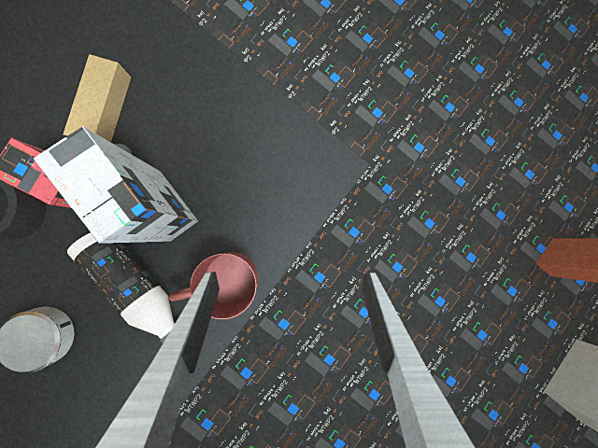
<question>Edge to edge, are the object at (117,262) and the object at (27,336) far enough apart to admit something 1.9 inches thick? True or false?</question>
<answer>True.</answer>
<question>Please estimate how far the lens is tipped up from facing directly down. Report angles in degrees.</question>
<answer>About 6°.</answer>
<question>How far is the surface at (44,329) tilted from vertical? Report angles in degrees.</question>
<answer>About 90°.</answer>
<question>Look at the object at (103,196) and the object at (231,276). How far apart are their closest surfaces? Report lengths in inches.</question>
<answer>About 2.5 inches.</answer>
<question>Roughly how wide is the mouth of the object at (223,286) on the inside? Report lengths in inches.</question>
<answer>About 3.3 inches.</answer>
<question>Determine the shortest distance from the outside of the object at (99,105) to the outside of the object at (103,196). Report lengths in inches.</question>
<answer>About 2.9 inches.</answer>
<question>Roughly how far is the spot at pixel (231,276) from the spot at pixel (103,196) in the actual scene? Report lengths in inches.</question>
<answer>About 8.7 inches.</answer>
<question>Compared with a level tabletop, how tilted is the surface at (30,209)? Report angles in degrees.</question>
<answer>About 90°.</answer>
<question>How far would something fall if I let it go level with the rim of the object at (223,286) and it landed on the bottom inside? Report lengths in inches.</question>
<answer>About 2.7 inches.</answer>
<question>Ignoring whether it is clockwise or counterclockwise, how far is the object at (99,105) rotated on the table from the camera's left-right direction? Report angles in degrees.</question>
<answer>About 76°.</answer>
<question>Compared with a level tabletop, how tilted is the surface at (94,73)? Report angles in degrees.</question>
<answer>About 0°.</answer>
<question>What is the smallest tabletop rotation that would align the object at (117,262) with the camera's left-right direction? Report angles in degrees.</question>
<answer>About 50°.</answer>
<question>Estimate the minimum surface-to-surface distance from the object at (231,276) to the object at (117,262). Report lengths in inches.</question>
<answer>About 0.4 inches.</answer>
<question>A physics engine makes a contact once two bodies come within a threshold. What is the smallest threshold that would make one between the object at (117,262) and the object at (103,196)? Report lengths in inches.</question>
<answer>About 1.8 inches.</answer>
